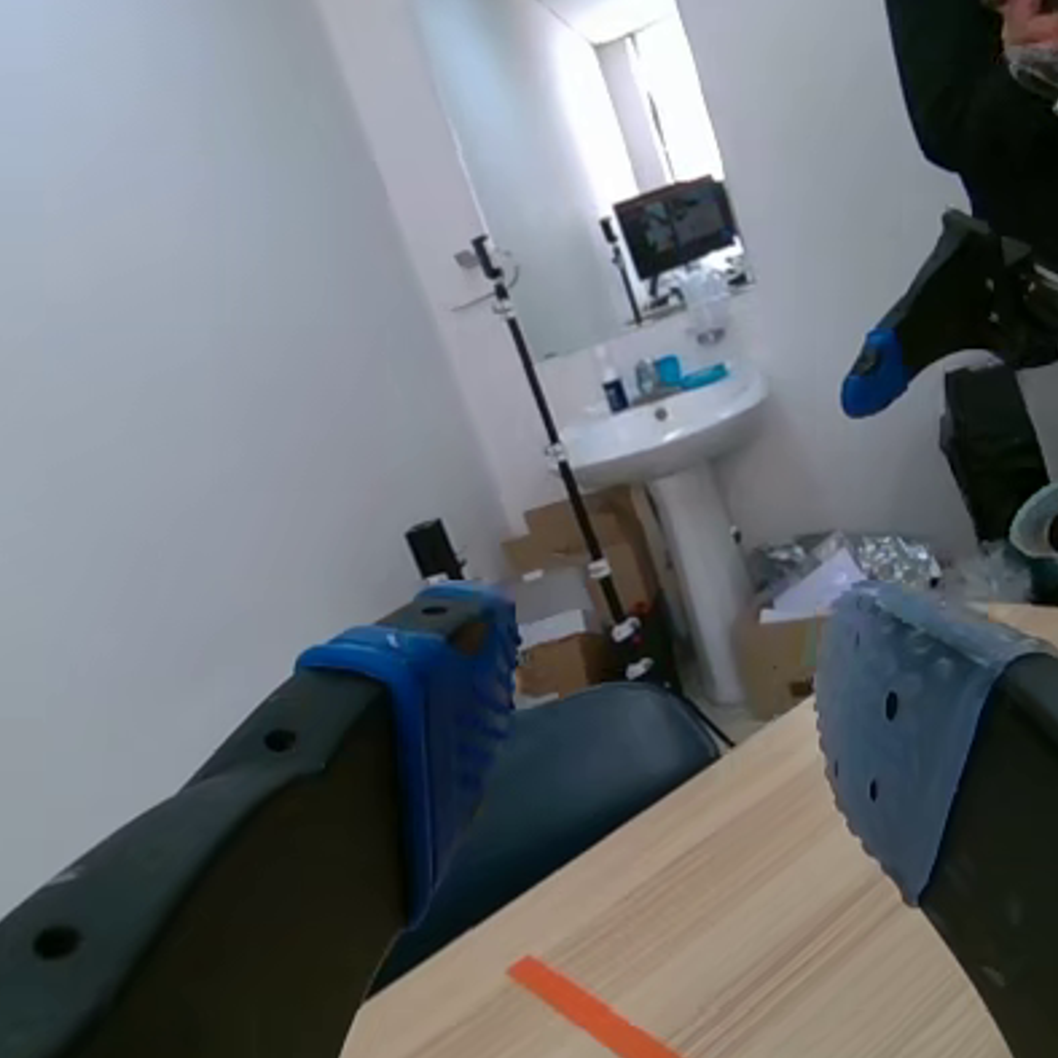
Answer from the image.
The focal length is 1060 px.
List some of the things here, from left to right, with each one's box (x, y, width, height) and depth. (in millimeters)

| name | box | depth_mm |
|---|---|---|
| dark blue chair | [376, 685, 344, 306] | 830 |
| black tripod stand | [473, 236, 260, 511] | 2401 |
| cardboard box | [502, 521, 156, 99] | 2660 |
| cardboard box | [518, 612, 97, 86] | 2422 |
| cardboard box | [524, 486, 137, 105] | 2793 |
| white pedestal sink | [561, 365, 207, 339] | 2291 |
| cardboard box | [736, 602, 91, 118] | 2565 |

